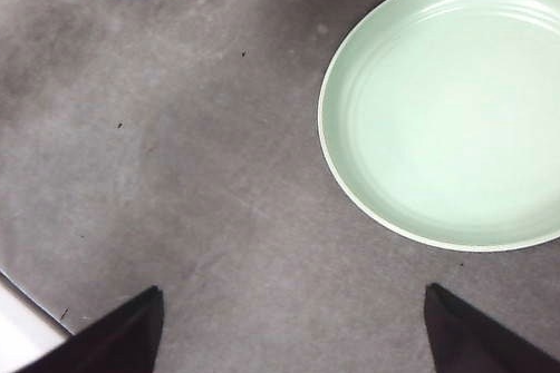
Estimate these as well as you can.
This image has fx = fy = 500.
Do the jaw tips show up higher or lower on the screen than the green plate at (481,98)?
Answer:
lower
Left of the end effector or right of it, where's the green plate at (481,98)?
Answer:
right
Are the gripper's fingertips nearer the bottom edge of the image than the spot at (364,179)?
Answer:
yes
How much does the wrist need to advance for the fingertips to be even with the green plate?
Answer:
0.234 m
